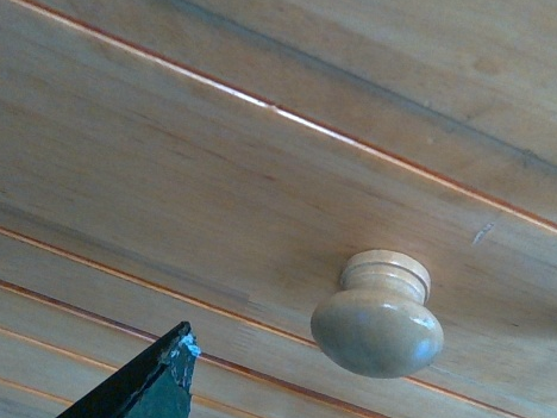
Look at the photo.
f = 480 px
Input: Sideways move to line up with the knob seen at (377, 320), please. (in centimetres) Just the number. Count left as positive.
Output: 0.2
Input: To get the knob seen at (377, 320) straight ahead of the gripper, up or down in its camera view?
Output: up
